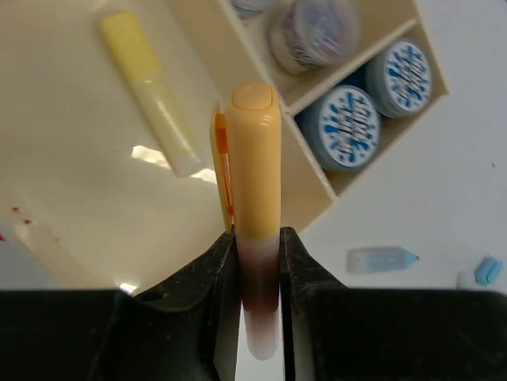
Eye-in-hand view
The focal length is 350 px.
Measure the width of the yellow pen at (150,90) from the image.
Roughly 2.2 cm
If I drew a straight line from the yellow pen at (150,90) to the orange pen at (254,156), how long would it be?
Roughly 18.3 cm
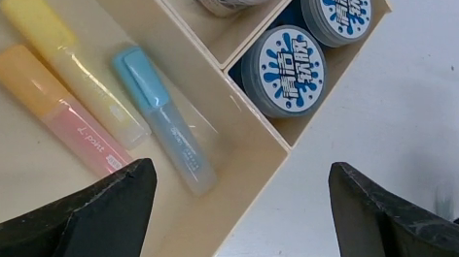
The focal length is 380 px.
Measure the width of the light blue stick at (159,118) from the image.
Roughly 2.3 cm
If I drew a straight line from the yellow stick at (68,60) to the pale-wood tray at (271,144), how long would it be?
Roughly 14.1 cm
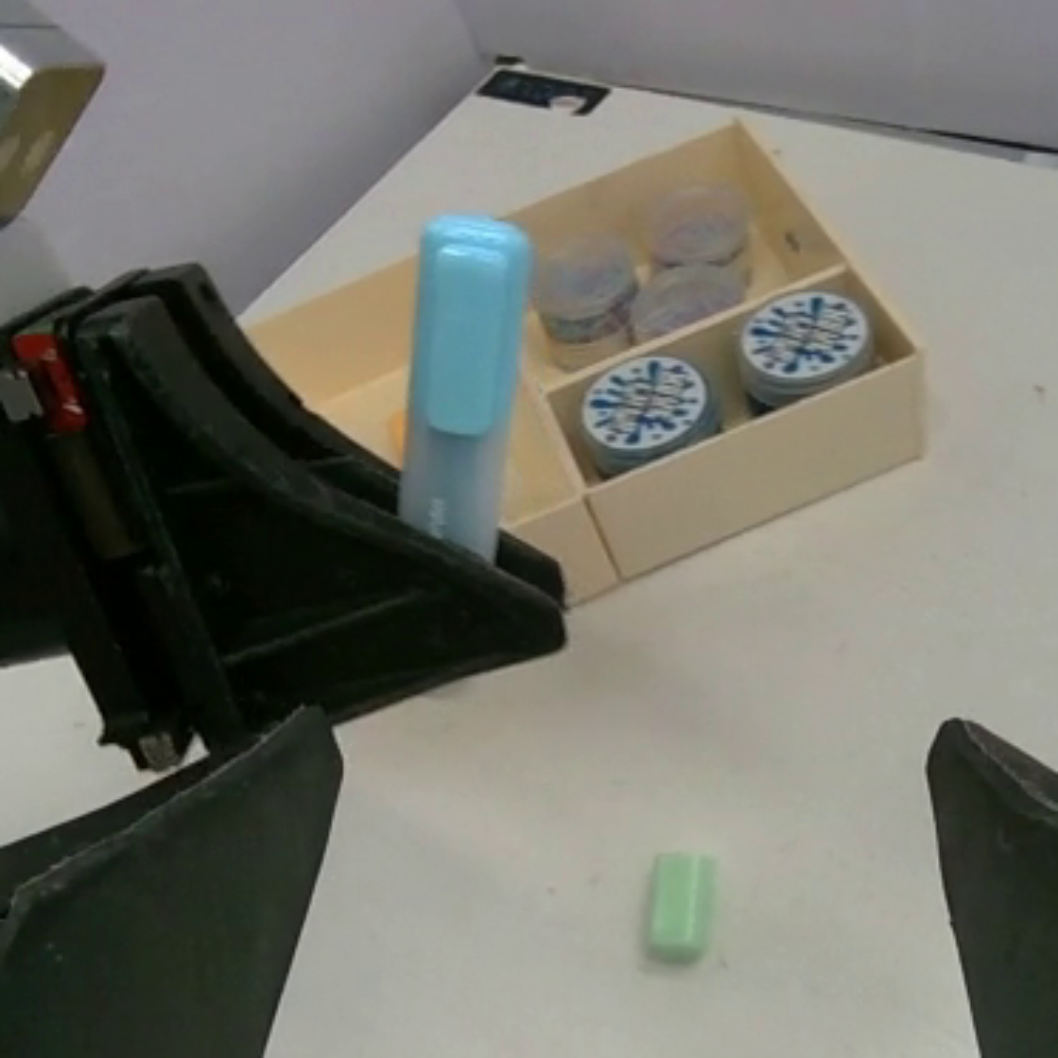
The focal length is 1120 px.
Measure the width of the blue pen at (466,381) from the image.
Roughly 2.3 cm
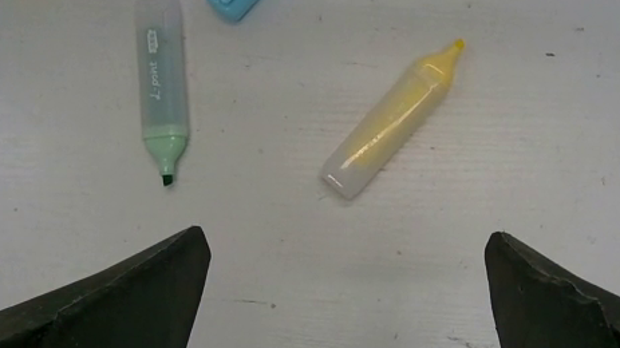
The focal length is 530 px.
Measure the width of the yellow highlighter at (391,122) from the image.
Roughly 2.4 cm
